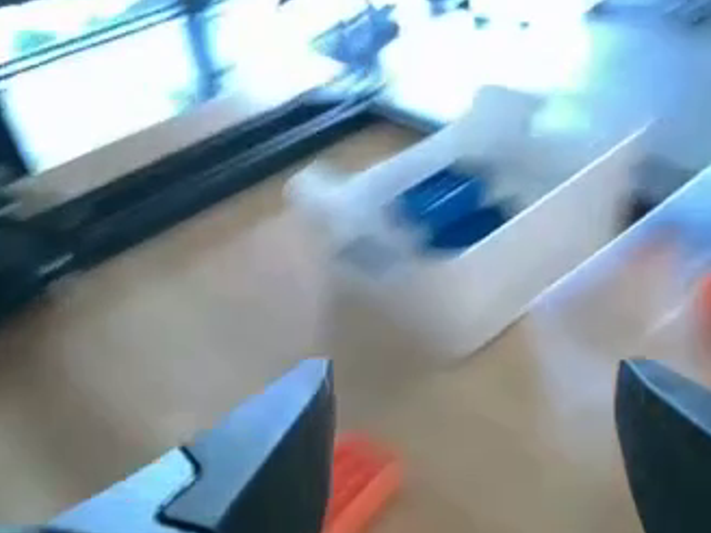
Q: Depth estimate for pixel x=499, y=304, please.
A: About 40.5 centimeters.
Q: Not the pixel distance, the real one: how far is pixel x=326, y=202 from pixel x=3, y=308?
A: Just about 23.7 centimeters.
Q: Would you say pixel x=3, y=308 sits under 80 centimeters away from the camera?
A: yes
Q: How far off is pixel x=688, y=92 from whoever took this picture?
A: 248.4 centimeters or so.
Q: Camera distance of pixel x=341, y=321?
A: I'd estimate 45.2 centimeters.
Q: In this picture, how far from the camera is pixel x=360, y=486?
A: Looks like 32.8 centimeters.
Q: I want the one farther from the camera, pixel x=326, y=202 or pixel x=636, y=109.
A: Pixel x=636, y=109 is further away.
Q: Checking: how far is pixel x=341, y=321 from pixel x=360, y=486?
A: Straight line: 14.1 centimeters.
